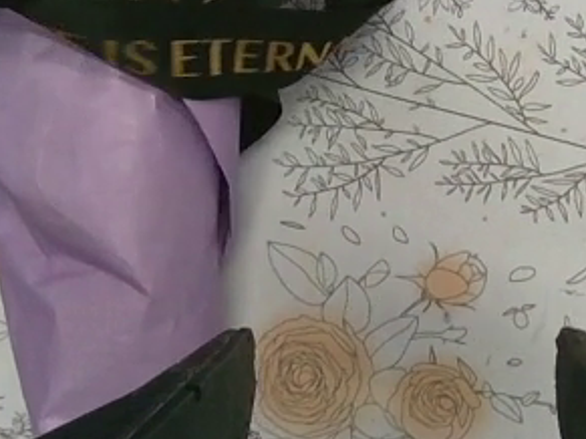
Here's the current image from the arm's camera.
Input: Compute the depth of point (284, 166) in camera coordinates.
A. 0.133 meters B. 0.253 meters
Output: B. 0.253 meters
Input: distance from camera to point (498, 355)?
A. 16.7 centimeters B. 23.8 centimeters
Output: B. 23.8 centimeters
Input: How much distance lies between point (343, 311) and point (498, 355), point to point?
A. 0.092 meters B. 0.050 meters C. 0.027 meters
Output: B. 0.050 meters
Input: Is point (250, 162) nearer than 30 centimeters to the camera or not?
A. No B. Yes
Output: B. Yes
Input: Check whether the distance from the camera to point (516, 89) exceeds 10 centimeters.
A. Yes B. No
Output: A. Yes
